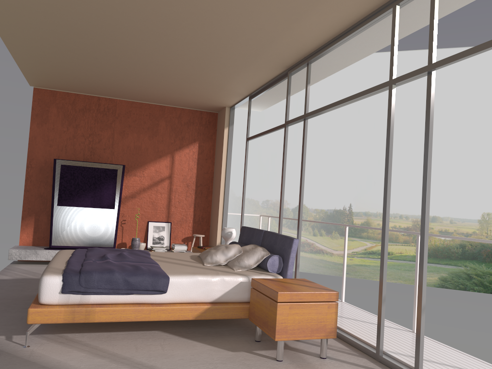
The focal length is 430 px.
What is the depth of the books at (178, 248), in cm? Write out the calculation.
Endpoints: (172, 249), (187, 248)
True size ≈ 29.6 cm
Size in pixels = sqrt((187 - 172)^2 + (249 - 248)^2) = 15 px
Distance = focal length * true size / size in pixels = 430 * 29.6 / 15 = 848.5 cm
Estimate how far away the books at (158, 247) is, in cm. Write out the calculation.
Endpoints: (150, 247), (165, 247)
True size ≈ 29.4 cm
Size in pixels = 165 - 150 = 15 px
Distance = focal length * true size / size in pixels = 430 * 29.4 / 15 = 842.8 cm
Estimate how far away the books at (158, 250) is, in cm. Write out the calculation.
Endpoints: (150, 250), (166, 250)
True size ≈ 30.8 cm
Size in pixels = 166 - 150 = 16 px
Distance = focal length * true size / size in pixels = 430 * 30.8 / 16 = 827.8 cm
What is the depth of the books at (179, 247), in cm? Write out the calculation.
Endpoints: (171, 246), (187, 247)
True size ≈ 31.4 cm
Size in pixels = sqrt((187 - 171)^2 + (247 - 246)^2) = 16 px
Distance = focal length * true size / size in pixels = 430 * 31.4 / 16 = 843.9 cm
